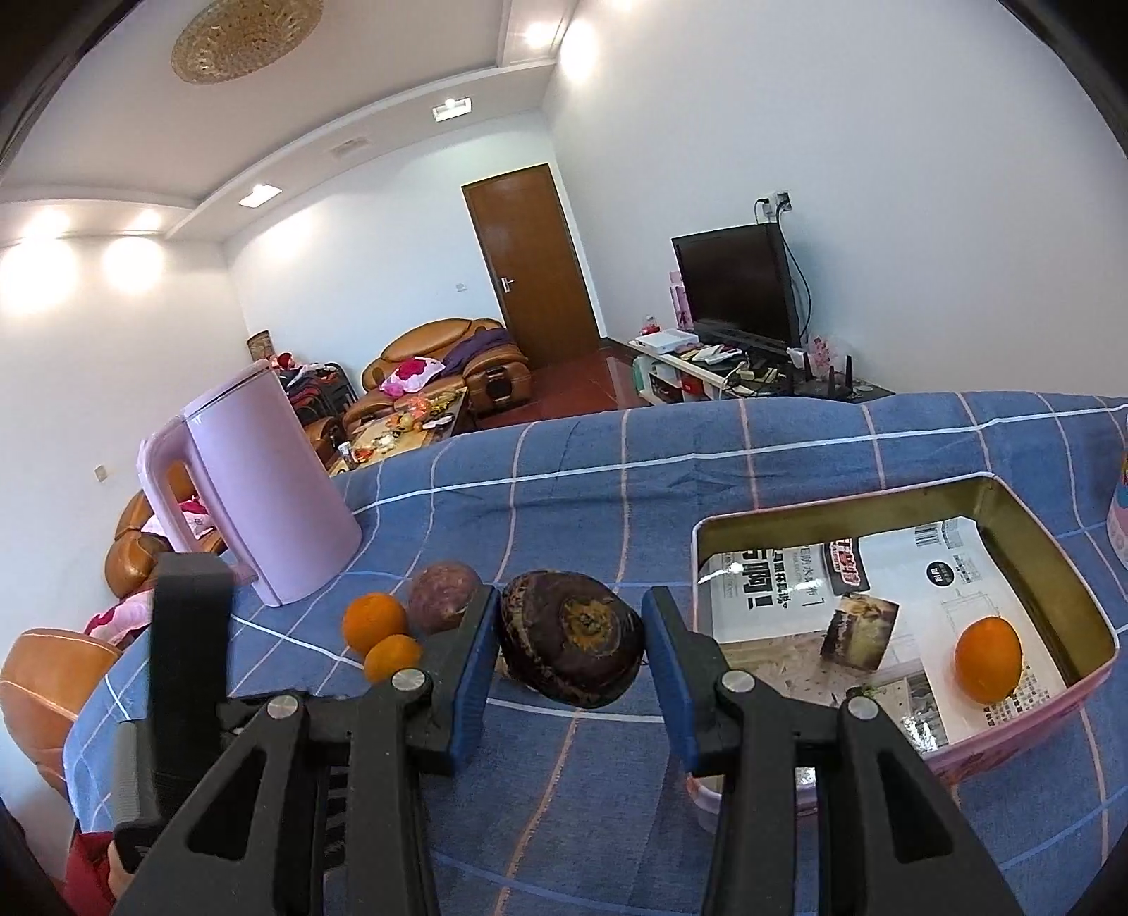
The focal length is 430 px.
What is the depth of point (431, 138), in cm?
315.2
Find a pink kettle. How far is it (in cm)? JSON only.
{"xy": [287, 526], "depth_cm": 33.8}
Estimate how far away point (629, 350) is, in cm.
381.3
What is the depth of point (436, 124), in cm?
292.3
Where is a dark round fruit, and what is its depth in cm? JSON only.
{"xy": [569, 638], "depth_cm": 10.4}
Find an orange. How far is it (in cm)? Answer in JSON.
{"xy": [397, 653], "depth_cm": 22.3}
